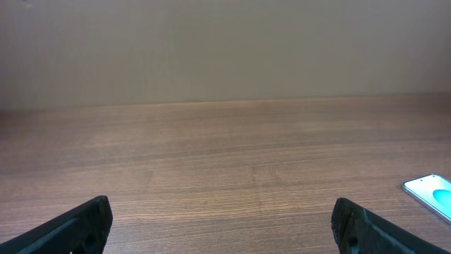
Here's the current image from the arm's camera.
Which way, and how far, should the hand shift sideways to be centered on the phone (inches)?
11.6 in right

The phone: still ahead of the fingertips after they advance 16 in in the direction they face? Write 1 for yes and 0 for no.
0

